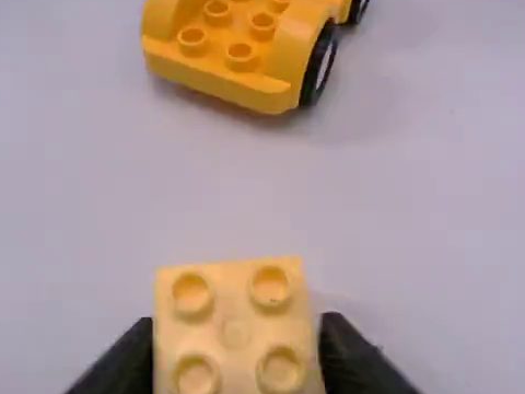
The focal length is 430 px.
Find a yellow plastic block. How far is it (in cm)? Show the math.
Pixel: (238, 377)
Opposite edges: (154, 349), (316, 349)
Size in the image = 316 − 154 = 162 px
Actual size ≈ 3.2 cm
Distance from the camera = focal length × actual size ÷ size in the image = 430 × 3.2 ÷ 162 = 8.5 cm
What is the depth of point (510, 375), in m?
0.10
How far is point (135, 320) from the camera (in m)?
0.11
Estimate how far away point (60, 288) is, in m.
0.11
